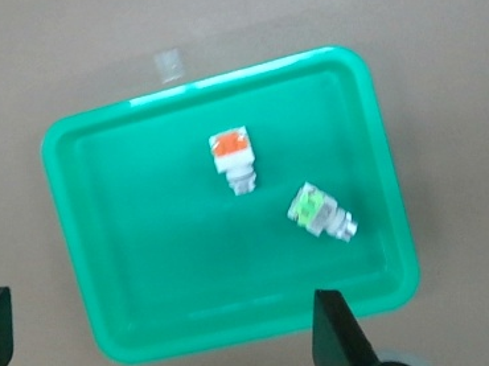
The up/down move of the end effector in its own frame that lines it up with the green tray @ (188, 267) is 13.9 cm down.
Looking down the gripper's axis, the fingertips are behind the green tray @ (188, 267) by 36.4 cm.
